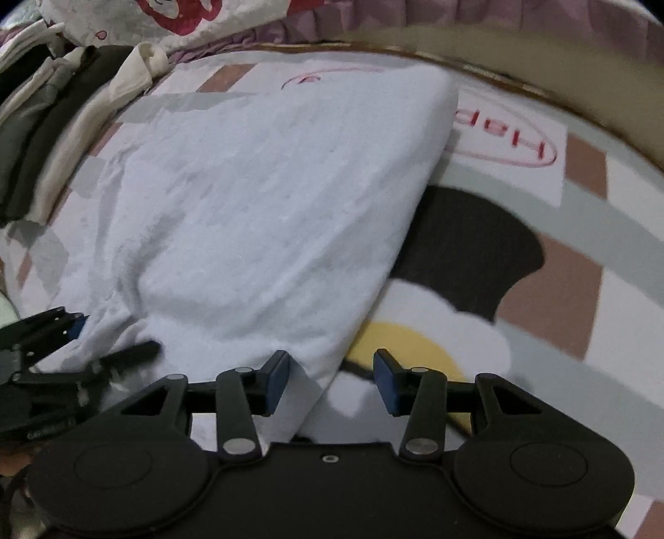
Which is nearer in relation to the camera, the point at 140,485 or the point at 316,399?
the point at 140,485

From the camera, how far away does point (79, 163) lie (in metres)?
0.36

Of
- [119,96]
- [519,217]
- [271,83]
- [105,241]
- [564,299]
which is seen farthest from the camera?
[119,96]

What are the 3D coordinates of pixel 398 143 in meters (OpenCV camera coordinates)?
(0.041, -0.089, 0.174)

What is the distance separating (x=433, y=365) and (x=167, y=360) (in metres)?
0.17

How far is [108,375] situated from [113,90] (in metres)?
0.49

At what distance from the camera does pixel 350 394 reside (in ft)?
0.55

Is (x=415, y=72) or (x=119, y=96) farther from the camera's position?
(x=119, y=96)

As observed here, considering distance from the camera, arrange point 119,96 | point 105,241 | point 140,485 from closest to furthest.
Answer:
point 140,485, point 105,241, point 119,96

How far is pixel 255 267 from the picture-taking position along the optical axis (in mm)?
180

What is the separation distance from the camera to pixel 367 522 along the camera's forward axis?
3.9 cm

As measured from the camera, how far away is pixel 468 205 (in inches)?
7.57

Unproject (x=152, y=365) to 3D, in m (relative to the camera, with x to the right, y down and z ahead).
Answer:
(-0.122, 0.054, 0.182)

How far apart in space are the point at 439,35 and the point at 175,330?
368mm

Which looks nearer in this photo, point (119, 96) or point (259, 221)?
point (259, 221)

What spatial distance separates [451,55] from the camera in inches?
9.75

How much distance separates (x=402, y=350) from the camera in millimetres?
169

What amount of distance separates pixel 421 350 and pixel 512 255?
87 mm

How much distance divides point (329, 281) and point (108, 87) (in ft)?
1.73

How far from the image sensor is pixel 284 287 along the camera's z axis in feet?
0.56

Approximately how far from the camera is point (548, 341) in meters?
0.15

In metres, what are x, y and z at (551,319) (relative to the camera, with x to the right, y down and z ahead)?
(0.136, 0.020, 0.156)
